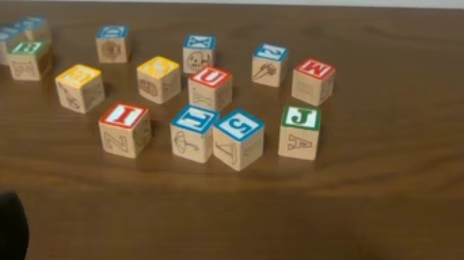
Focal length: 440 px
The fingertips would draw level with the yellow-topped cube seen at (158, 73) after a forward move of 0.289 m.
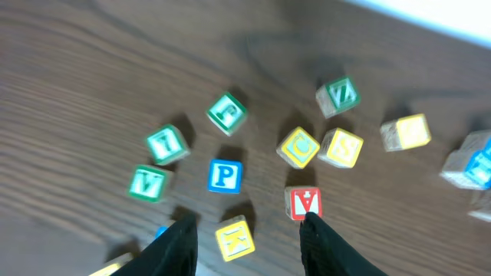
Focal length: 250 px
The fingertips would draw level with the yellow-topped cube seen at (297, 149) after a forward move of 0.144 m.
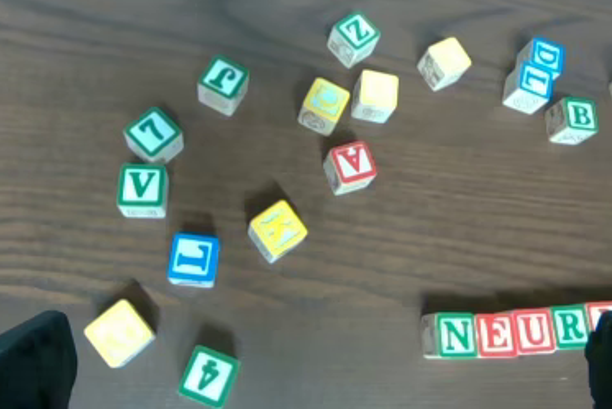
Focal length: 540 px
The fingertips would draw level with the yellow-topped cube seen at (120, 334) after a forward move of 0.175 m.
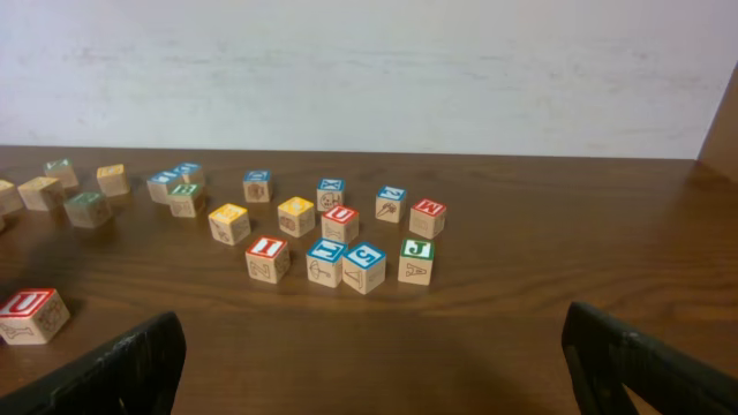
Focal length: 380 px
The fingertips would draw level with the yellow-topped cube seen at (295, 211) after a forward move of 0.289 m.
